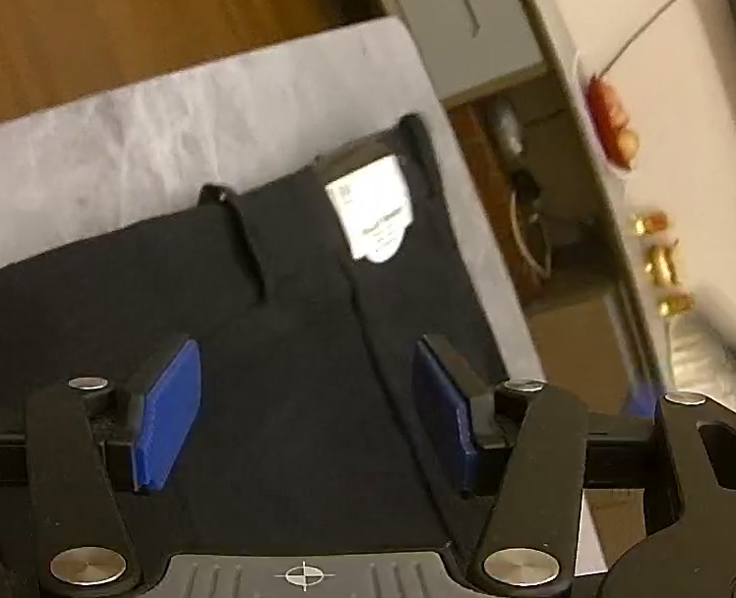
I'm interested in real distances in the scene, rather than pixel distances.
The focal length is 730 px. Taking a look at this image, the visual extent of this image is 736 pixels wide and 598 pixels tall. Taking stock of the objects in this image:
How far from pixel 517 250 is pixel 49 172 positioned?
1506 millimetres

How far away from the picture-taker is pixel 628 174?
5.953ft

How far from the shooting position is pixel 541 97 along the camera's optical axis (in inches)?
69.75

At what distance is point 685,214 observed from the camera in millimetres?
1802

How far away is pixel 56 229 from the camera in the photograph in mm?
218

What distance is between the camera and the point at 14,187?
20.7 centimetres

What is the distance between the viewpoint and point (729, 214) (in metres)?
1.760

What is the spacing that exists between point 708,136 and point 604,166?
368 mm

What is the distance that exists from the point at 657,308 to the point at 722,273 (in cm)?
21.8

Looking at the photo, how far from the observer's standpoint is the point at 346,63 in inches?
18.18

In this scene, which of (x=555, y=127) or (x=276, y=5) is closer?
(x=276, y=5)

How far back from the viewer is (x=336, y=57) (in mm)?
448

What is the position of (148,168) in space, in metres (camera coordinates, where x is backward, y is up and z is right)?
(-0.264, 0.048, -0.082)

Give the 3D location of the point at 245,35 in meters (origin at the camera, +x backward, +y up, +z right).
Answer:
(-1.272, 0.475, -0.220)

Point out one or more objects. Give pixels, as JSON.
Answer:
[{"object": "black garment", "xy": [297, 325]}, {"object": "white label", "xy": [371, 215]}]

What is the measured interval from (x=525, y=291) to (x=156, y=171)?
1473 millimetres
